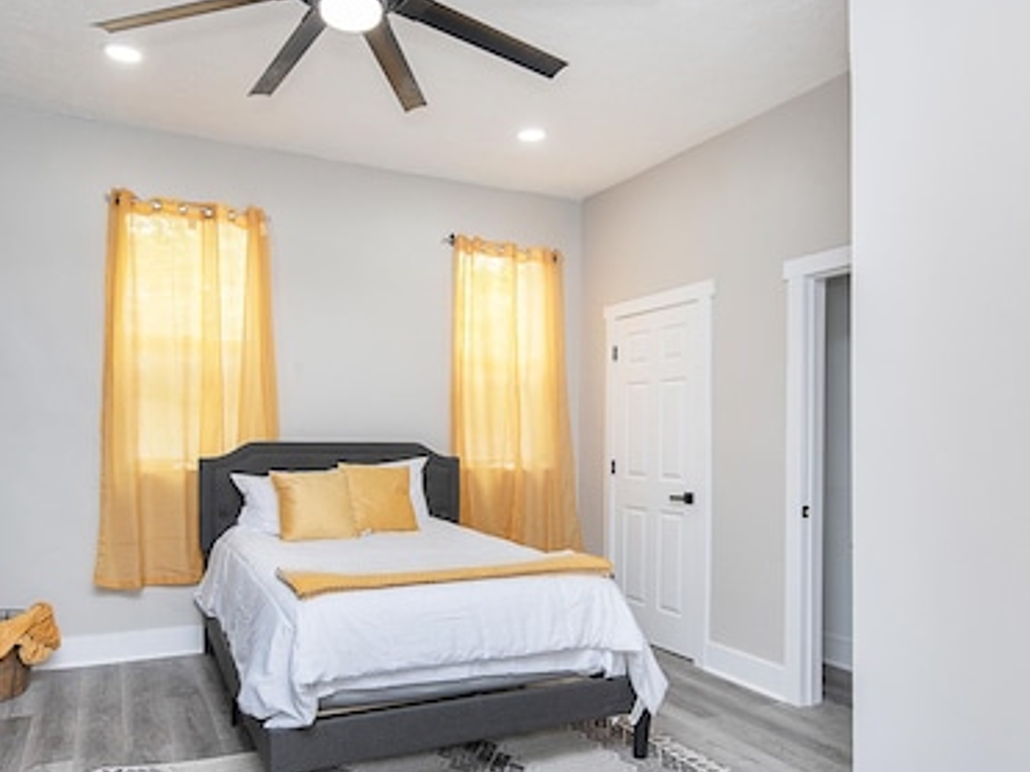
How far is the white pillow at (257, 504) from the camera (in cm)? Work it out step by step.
Opposite edges: (258, 475), (268, 534)
True size ≈ 31.8 cm
Size in the image = √((268 − 258)² + (534 − 475)²) = 60 px
Focal length ≈ 790 px
Distance = focal length × true size ÷ size in the image = 790 × 31.8 ÷ 60 = 418.7 cm
